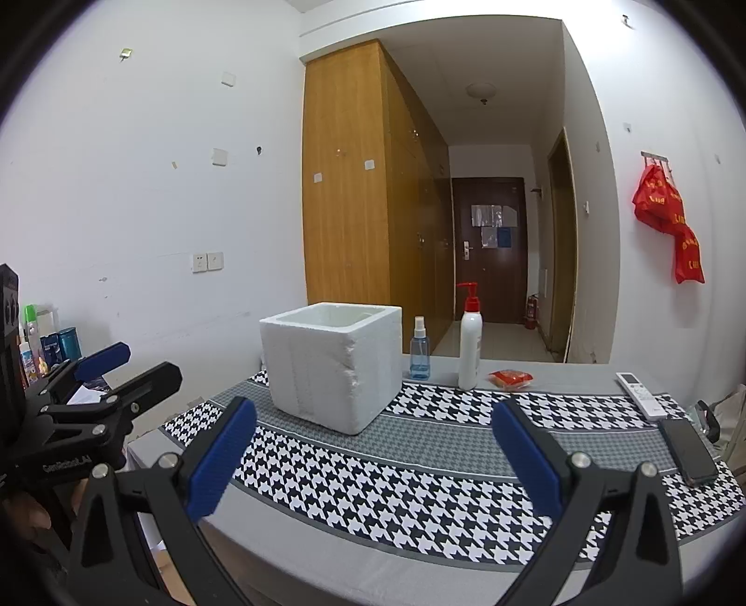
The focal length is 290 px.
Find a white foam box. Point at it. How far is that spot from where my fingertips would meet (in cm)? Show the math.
Where the fingertips would meet: at (376, 396), depth ~ 12.9 cm
White foam box: at (332, 358), depth ~ 37.4 cm
Ahead = object depth - fingertip depth = 37.4 - 12.9 = 24.5 cm
Right of the fingertips ~ -5.5 cm
Down from the fingertips ~ 1.8 cm
Straight-line distance = sqrt(ahead**2 + right**2 + down**2) = sqrt(24.5**2 + (-5.5)**2 + 1.8**2) = 25.2 cm
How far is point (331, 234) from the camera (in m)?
1.705
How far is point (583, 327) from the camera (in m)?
1.556
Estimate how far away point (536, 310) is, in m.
3.352
